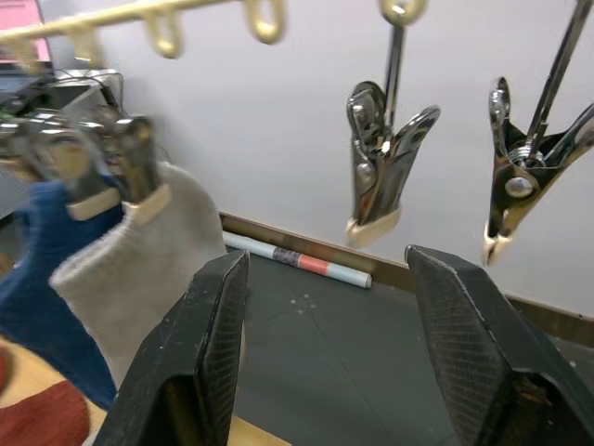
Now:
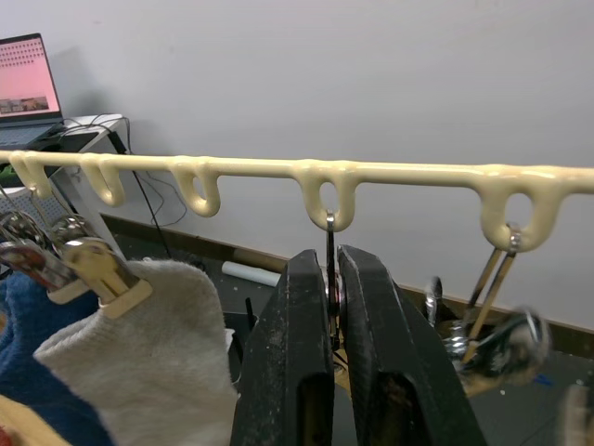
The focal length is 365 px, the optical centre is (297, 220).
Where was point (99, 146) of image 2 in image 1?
[91, 99]
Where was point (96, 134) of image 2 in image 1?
[88, 87]
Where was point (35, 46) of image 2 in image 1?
out of view
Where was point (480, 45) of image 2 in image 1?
[481, 18]
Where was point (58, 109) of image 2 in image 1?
[49, 59]
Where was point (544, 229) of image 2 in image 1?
moved
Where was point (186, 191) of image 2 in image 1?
moved
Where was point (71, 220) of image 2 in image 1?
moved
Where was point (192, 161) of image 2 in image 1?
moved
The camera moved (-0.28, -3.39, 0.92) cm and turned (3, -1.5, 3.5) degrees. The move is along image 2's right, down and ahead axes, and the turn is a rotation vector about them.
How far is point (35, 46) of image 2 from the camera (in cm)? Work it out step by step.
In image 1: out of view, so can't triangulate
Estimated depth ≈ 95.3 cm
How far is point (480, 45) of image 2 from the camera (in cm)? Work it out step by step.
In image 1: (481, 18)
Lens distortion: small
Without the rotation = (481, 18) rotated by (-3, 1.5, -3.5) degrees = (476, 29)
Parallax in y = 29 - 45 = -16 px
Pixels from centre = 29 - 220 = -191 px
Depth = (focal length × move down - pixels from centre × move ahead) / parallax = (365 × (-3.39) - (-191) × 0.92) / (-16) = (-1237.35 - (-175.72)) / (-16) = -1061.63 / (-16) = 66.4 cm
